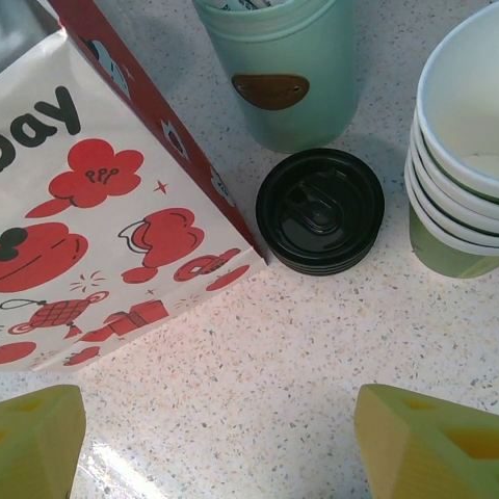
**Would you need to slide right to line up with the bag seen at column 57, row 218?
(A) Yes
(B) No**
(B) No

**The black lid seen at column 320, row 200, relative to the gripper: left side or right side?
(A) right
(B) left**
(A) right

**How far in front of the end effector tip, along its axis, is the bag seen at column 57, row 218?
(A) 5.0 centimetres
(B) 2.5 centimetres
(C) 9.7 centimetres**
(C) 9.7 centimetres

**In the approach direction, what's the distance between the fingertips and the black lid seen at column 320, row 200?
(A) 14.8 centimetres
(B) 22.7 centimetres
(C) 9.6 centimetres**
(B) 22.7 centimetres

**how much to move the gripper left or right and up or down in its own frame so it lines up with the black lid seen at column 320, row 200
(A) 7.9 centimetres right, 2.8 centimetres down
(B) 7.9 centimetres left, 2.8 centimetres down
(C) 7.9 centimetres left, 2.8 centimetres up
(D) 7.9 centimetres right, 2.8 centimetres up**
(A) 7.9 centimetres right, 2.8 centimetres down

